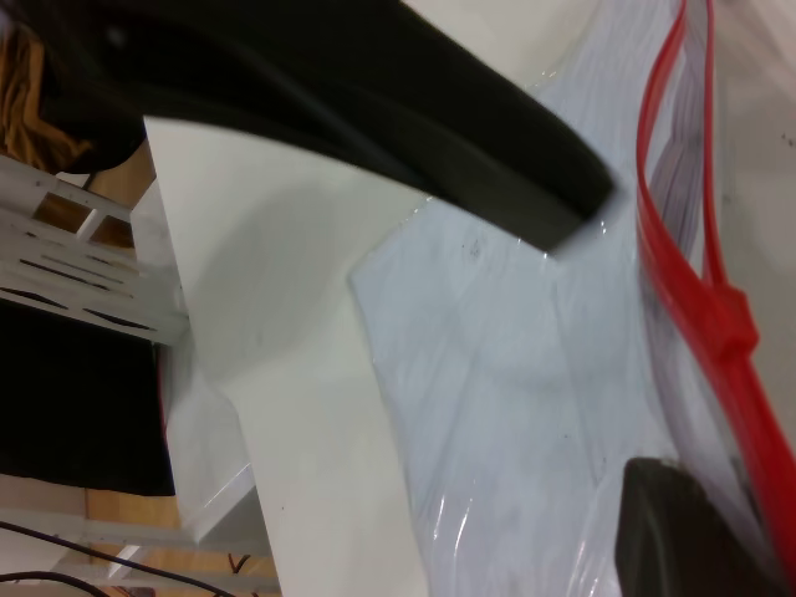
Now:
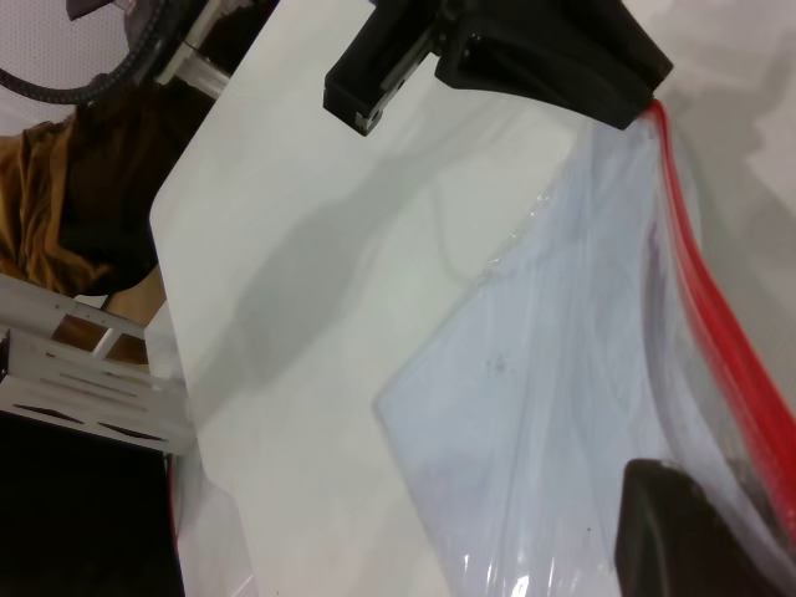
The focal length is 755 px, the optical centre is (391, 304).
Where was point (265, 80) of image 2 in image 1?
out of view
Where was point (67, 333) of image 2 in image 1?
[49, 213]
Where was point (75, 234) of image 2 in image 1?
[56, 107]
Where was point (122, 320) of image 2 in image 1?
[106, 201]
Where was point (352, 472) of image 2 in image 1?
[363, 384]
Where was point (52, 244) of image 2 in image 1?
[32, 116]
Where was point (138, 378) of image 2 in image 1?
[125, 264]
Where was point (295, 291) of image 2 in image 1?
[300, 181]
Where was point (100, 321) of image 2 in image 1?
[83, 201]
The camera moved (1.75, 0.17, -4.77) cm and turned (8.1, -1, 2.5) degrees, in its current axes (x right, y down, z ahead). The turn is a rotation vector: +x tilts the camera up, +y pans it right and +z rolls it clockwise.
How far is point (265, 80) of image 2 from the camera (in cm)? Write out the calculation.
Match in image 1: out of view, so can't triangulate
Depth: about 73.5 cm
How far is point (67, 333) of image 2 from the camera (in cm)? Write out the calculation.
Match in image 1: (49, 213)
Lens distortion: small
With the camera's turn undone = (49, 213) rotated by (-8.1, 1, -2.5) degrees = (65, 335)
Shift in x = 65 - 67 = -2 px, too small to triangulate
Depth: about 141.7 cm
